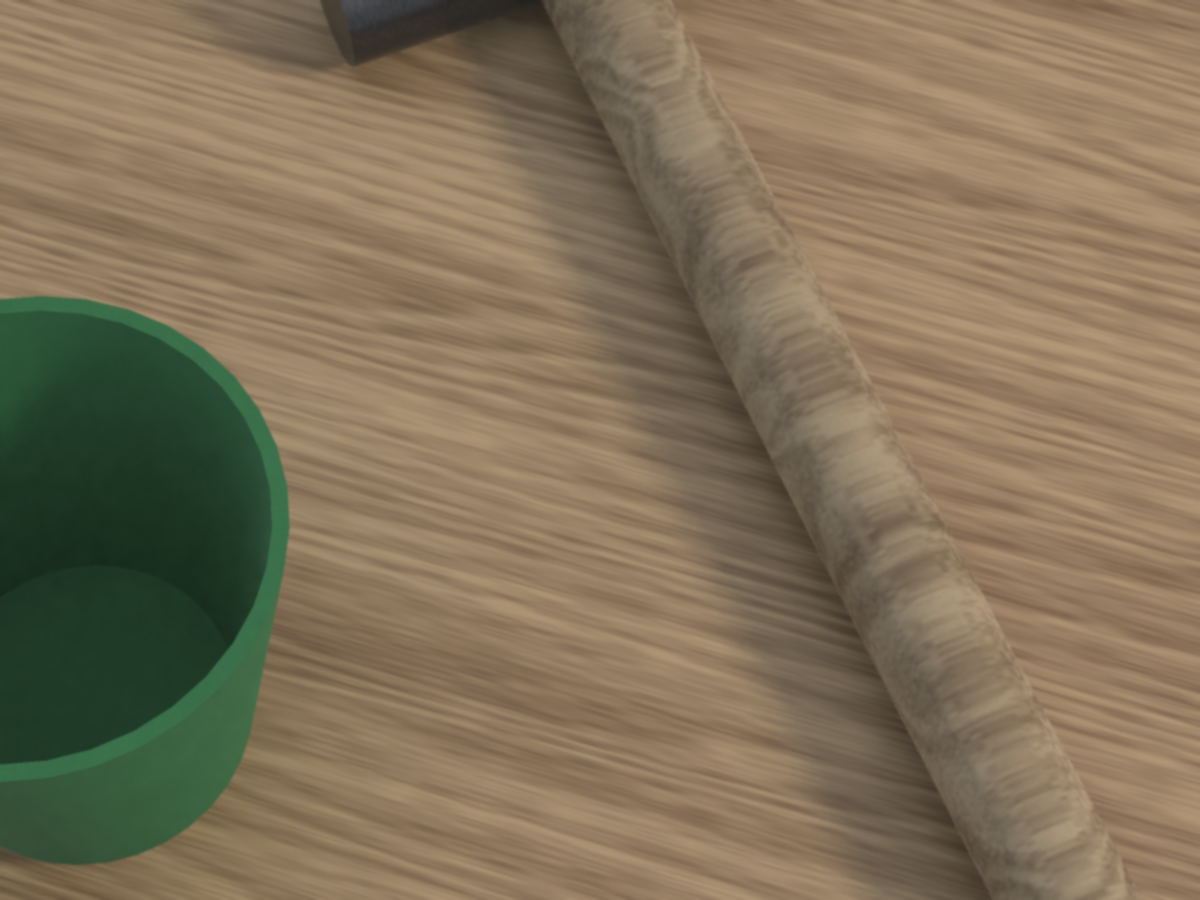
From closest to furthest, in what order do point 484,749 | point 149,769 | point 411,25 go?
point 149,769 → point 484,749 → point 411,25

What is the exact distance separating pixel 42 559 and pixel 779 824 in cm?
15.3

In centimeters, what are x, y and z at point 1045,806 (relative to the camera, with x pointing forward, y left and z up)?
(53.7, -8.2, -6.5)

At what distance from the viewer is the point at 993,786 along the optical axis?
0.54 m

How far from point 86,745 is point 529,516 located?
0.324 feet

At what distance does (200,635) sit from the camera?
573 mm

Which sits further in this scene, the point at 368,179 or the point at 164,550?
the point at 368,179

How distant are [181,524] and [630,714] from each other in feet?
0.31

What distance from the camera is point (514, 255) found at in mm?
617

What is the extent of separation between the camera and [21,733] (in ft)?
1.85

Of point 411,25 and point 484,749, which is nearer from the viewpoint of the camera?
point 484,749

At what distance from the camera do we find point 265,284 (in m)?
0.61

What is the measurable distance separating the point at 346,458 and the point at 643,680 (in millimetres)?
77

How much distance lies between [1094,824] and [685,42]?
0.19 metres

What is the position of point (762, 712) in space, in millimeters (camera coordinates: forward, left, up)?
(571, -32, -51)

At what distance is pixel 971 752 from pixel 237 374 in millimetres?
171

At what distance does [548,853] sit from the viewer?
21.97 inches

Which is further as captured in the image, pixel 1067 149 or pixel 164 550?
pixel 1067 149

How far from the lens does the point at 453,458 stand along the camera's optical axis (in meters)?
0.59

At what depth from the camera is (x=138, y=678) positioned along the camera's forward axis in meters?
0.57

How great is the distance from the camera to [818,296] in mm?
588

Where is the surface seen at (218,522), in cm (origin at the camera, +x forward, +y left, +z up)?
(54.4, 7.1, -1.3)

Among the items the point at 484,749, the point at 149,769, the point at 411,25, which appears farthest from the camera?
the point at 411,25
